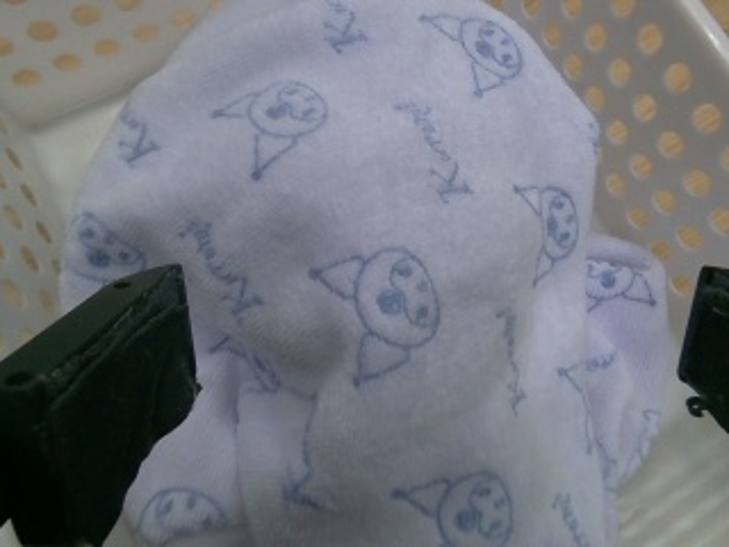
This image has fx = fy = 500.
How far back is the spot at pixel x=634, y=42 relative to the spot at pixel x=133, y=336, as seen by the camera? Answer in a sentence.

Behind the spot at pixel x=133, y=336, at a greater camera distance, sits the spot at pixel x=634, y=42, by 3.3 inches.

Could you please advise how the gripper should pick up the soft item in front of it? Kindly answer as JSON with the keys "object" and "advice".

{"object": "soft printed fabric", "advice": "Pinch a raised fold gently between the jaws, then lift slowly, taking care not to catch the container."}

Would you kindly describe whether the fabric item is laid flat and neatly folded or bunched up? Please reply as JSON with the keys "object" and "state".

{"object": "fabric item", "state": "bunched up"}

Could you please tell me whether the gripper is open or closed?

It is open.

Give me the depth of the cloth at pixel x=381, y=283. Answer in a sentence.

From where the picture was taken, the cloth at pixel x=381, y=283 is about 4.1 inches away.

